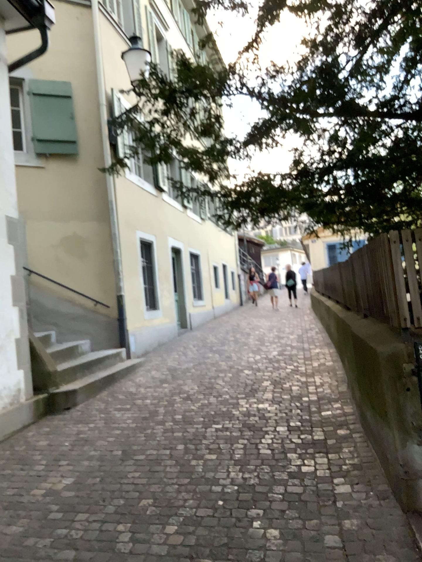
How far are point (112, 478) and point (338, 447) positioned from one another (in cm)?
167

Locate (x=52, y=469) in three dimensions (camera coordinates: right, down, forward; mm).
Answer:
(-1186, 1472, 3553)

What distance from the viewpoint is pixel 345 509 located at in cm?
269

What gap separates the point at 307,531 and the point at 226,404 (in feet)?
7.85

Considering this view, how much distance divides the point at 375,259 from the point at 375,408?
926 mm

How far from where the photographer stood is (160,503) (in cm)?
295

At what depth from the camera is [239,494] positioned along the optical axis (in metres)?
3.00

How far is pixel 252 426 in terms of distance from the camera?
13.8 feet

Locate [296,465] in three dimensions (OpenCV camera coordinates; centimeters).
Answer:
(61, 135, 333)

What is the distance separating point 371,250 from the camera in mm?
2980

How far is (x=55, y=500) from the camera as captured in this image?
122 inches

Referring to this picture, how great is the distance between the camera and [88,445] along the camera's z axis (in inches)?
157

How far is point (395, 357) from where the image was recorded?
268 centimetres

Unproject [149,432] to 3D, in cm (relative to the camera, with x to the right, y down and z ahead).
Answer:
(-54, 141, 420)

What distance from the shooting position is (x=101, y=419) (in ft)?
15.2
